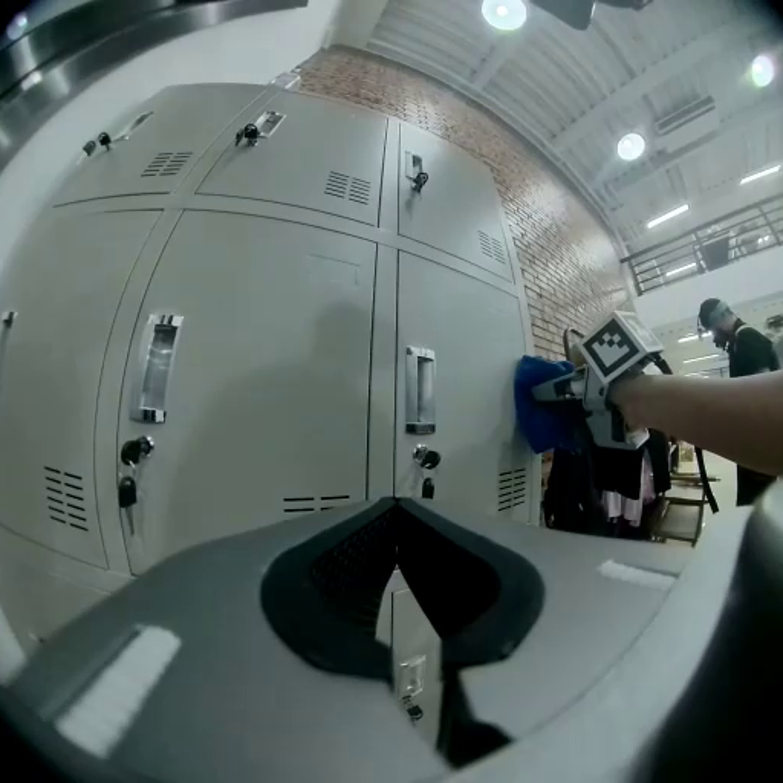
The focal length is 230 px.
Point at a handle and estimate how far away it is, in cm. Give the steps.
Position in the image: (419, 363)
Endpoints: (420, 347), (420, 433)
Size in the image = 433 - 347 = 86 px
Physical size ≈ 10.7 cm
Depth = focal length · physical size / size in the image = 230 · 10.7 / 86 = 28.6 cm
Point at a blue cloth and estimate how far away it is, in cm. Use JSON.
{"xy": [548, 425], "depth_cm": 31.7}
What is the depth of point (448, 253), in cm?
34.5
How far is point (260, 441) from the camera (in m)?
0.200
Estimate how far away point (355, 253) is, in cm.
27.1
